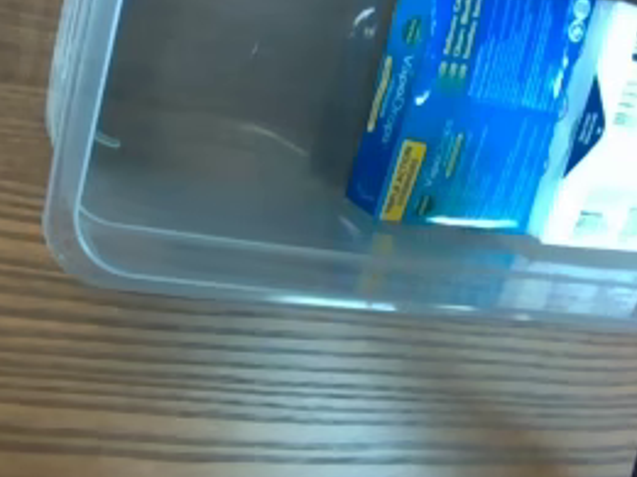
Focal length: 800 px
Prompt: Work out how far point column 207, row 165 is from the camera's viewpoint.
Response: about 31.7 cm

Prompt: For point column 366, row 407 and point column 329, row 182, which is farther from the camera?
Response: point column 366, row 407

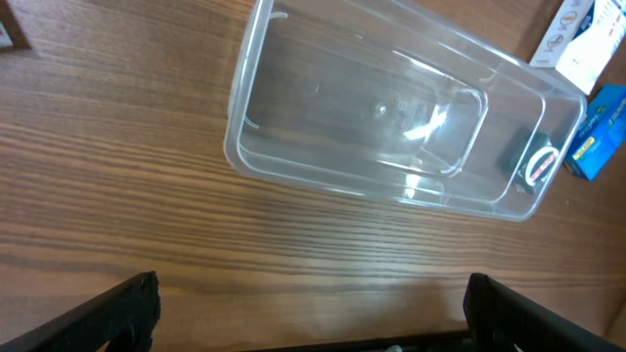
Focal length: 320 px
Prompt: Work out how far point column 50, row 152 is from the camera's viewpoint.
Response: about 24.1 cm

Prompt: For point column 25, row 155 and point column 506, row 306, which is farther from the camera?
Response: point column 25, row 155

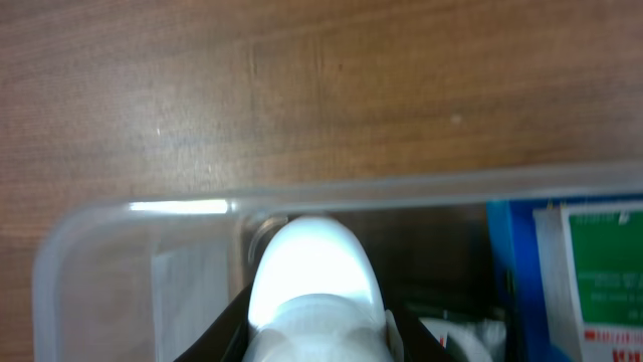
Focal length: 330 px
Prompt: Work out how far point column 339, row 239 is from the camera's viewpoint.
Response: about 8.8 cm

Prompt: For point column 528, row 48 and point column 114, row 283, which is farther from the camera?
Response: point column 114, row 283

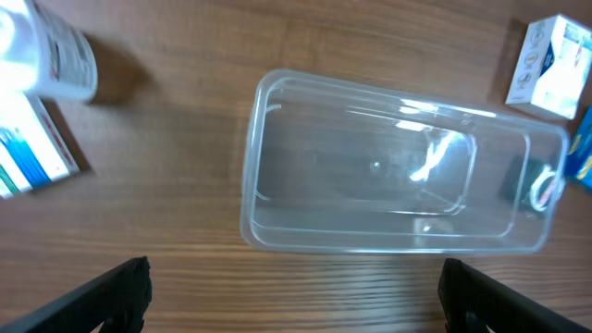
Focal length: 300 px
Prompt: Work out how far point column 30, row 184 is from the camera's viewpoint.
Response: about 23.9 cm

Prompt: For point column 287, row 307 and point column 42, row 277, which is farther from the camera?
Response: point column 287, row 307

